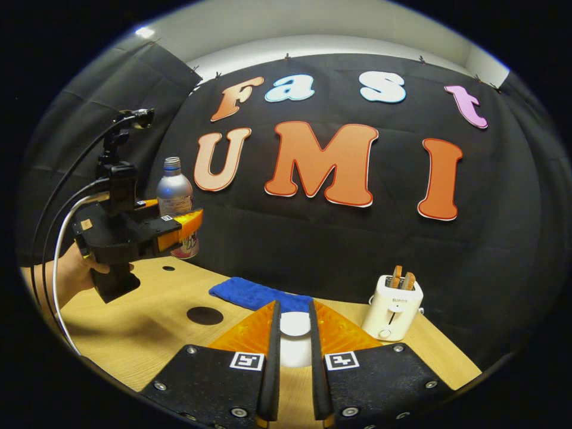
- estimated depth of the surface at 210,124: 0.832 meters
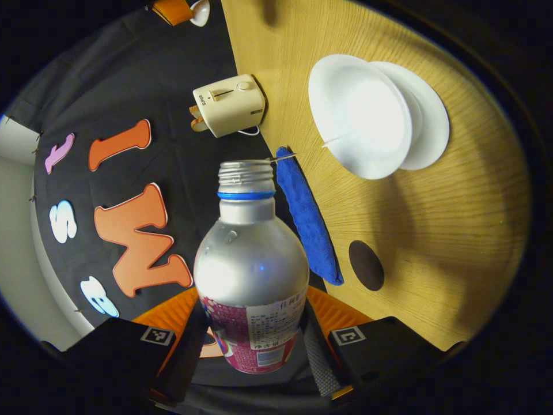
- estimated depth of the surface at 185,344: 0.057 meters
